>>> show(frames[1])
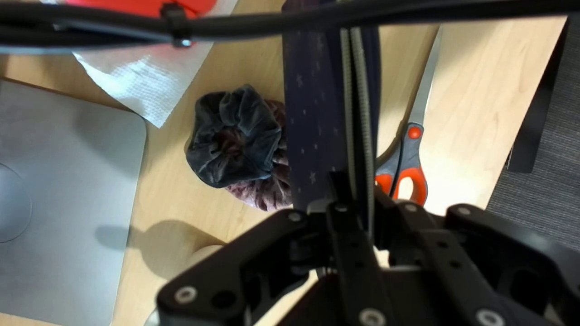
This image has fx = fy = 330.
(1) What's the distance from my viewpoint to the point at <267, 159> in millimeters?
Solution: 305
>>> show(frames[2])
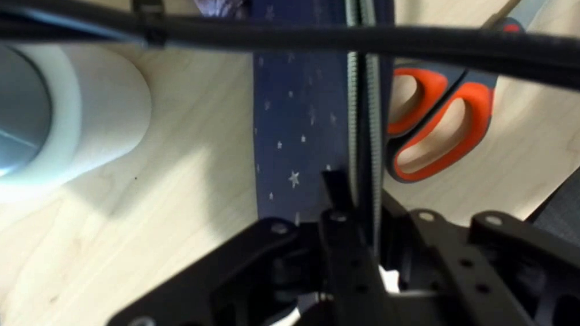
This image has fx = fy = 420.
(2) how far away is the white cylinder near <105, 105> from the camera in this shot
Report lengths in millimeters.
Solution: 178
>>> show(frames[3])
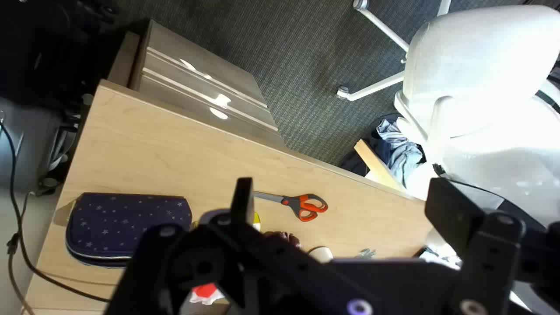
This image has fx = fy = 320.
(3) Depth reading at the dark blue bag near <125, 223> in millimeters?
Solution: 531
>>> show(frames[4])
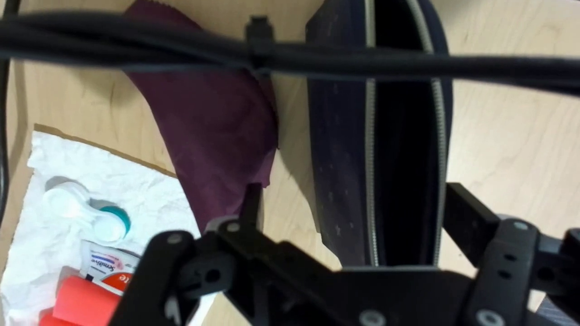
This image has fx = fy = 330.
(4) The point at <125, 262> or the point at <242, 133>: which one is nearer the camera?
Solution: point at <242, 133>
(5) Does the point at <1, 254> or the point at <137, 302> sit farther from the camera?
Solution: point at <1, 254>
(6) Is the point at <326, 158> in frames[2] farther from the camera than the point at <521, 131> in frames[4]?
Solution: No
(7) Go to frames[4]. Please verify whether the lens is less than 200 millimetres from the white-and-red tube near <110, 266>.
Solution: No
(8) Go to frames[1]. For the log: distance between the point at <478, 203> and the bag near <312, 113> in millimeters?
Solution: 262
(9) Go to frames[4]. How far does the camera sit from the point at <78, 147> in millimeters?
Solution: 251
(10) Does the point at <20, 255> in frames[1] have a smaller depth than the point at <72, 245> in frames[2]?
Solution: No
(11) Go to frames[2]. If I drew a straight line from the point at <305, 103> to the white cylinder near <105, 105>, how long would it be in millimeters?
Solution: 85
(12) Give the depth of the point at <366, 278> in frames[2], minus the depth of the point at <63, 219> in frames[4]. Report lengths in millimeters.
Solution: -179
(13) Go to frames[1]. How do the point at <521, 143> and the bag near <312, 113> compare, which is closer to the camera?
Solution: bag near <312, 113>
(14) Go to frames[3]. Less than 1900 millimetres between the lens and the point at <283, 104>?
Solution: Yes
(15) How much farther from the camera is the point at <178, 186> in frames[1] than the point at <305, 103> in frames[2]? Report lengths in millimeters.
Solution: 171
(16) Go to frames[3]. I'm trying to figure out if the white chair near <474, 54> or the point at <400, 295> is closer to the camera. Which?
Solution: point at <400, 295>
